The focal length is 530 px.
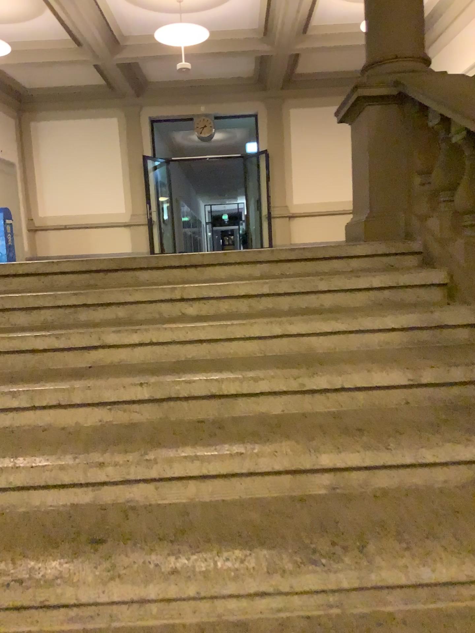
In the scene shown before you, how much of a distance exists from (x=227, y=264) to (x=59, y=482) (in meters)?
1.53

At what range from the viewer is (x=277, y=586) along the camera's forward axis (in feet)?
4.13

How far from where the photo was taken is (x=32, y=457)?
166 centimetres

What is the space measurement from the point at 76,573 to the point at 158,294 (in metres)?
1.47

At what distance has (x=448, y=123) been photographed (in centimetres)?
271

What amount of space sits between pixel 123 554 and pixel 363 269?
73.9 inches

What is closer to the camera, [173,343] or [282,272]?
[173,343]

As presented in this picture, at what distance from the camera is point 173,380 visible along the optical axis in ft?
6.44

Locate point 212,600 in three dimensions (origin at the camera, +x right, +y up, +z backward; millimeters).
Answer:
(-59, -720, -1299)

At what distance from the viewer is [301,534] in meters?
1.40

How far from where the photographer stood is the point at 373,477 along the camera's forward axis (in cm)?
162

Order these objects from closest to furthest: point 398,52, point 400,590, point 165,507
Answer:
1. point 400,590
2. point 165,507
3. point 398,52

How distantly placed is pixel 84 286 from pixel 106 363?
729mm

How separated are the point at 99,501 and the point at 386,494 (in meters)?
0.87

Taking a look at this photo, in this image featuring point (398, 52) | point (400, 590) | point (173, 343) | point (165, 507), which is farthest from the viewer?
point (398, 52)

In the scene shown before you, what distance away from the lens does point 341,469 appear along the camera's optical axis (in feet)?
5.31

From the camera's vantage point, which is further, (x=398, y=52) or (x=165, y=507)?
(x=398, y=52)

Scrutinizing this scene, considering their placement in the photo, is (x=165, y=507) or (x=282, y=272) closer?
(x=165, y=507)

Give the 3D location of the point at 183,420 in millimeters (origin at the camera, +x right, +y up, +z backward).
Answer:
(-190, -395, -1872)

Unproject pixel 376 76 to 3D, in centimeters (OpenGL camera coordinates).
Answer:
(80, 134, -302)

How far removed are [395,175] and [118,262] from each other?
1.71 meters

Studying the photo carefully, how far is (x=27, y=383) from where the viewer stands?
2.05 meters

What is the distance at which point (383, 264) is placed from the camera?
9.06 ft
